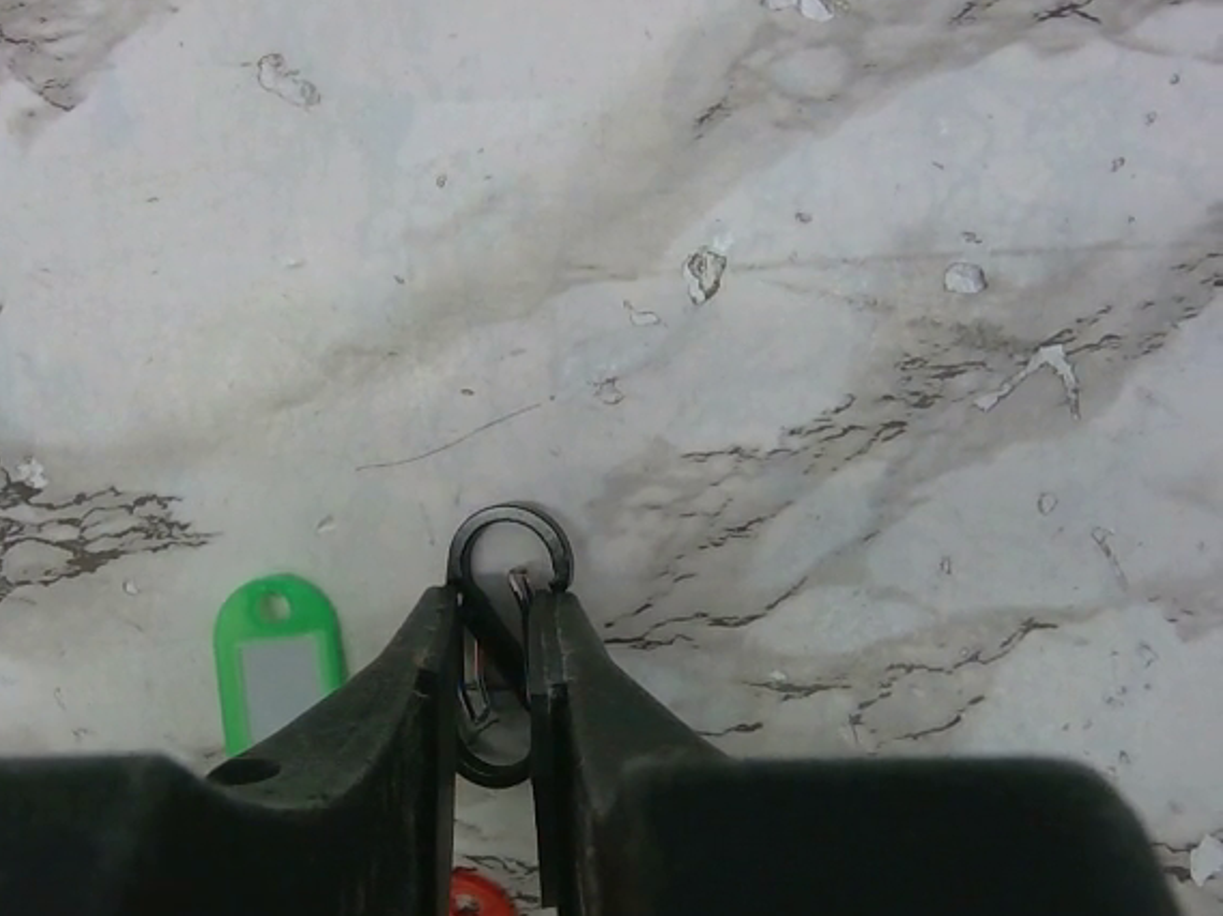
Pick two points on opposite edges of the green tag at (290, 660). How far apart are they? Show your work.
Physical size ~ 2.3 cm
Opposite edges: (218, 669), (342, 654)
Apparent size = sqrt((342 - 218)**2 + (669 - 654)**2) = 125 px
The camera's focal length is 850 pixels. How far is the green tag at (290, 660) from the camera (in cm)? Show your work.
Distance = focal length * physical size / apparent size = 850 * 2.3 / 125 = 15.6 cm
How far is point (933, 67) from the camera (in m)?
0.131
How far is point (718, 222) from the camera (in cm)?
13.9
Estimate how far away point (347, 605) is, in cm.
15.8
